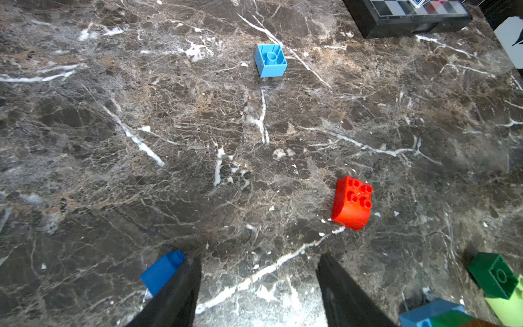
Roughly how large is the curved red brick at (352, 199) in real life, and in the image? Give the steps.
Physical size ≈ 5.1 cm
Edges: (348, 228), (356, 179)
Apparent size = √((356 - 348)² + (228 - 179)²) = 50 px
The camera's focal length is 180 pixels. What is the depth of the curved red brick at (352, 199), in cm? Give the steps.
Distance from the camera = focal length × physical size / apparent size = 180 × 5.1 / 50 = 18.4 cm
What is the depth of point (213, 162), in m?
0.19
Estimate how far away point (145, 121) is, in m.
0.19
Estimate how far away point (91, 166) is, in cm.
16.7
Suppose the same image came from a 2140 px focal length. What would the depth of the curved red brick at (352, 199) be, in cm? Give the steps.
Distance from the camera = focal length × physical size / apparent size = 2140 × 5.1 / 50 = 218.3 cm
